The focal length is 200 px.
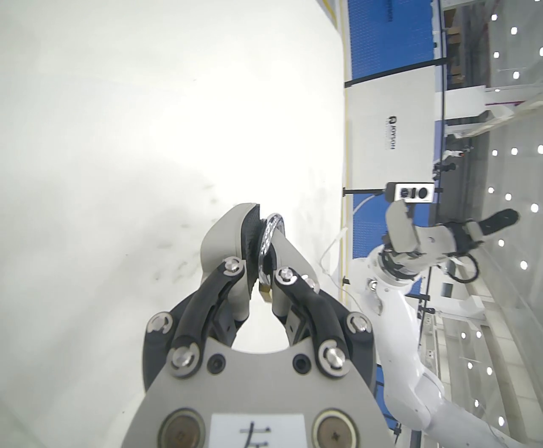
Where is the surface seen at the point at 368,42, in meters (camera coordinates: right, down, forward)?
(1.301, -2.243, 2.341)

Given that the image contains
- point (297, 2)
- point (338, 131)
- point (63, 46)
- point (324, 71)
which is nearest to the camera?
point (63, 46)

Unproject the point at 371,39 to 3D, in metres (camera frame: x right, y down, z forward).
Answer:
(1.330, -2.254, 2.310)

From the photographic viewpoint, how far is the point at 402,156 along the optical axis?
8.305 ft

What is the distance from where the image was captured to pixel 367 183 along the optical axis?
2.926 meters

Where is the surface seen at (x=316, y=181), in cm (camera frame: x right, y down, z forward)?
(10.0, -8.1, 38.1)

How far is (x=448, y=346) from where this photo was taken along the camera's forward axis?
3276 millimetres

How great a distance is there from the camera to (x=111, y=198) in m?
0.115

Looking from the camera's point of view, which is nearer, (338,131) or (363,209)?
(338,131)

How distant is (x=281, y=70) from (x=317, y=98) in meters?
0.128

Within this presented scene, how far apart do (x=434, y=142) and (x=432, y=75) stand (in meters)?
0.744

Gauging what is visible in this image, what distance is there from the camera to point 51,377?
0.097 metres

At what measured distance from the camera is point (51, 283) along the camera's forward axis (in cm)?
9.6

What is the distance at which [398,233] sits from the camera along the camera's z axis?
24.7 centimetres

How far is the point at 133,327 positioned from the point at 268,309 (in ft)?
0.615

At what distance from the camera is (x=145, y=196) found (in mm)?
131

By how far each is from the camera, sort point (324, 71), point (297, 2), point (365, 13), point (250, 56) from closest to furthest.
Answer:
point (250, 56)
point (297, 2)
point (324, 71)
point (365, 13)

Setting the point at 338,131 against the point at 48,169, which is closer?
the point at 48,169

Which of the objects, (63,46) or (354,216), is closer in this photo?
(63,46)

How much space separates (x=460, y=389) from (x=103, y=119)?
5.191 meters

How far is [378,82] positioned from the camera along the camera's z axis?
96.76 inches

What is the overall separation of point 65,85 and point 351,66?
11.202 ft

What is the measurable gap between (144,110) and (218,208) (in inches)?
3.52
